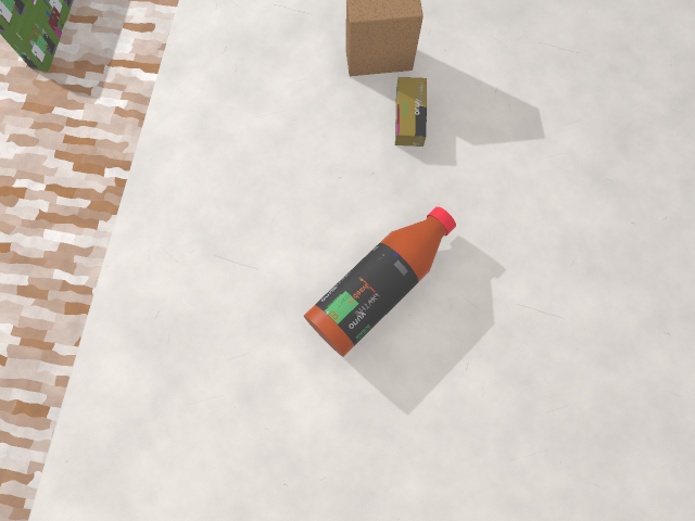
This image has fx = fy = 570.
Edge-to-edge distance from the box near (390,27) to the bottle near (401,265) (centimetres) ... 18.7 centimetres
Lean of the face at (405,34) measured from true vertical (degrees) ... 0 degrees
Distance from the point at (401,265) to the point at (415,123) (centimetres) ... 17.8 centimetres
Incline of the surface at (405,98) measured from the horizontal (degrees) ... 0 degrees
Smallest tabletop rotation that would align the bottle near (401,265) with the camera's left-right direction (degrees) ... 45 degrees
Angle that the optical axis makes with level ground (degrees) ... 74 degrees
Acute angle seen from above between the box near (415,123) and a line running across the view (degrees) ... 87 degrees
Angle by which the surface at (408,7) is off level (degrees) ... 0 degrees
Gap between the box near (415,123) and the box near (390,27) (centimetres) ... 2.2 centimetres
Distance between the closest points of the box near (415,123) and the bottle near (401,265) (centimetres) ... 8.6 centimetres
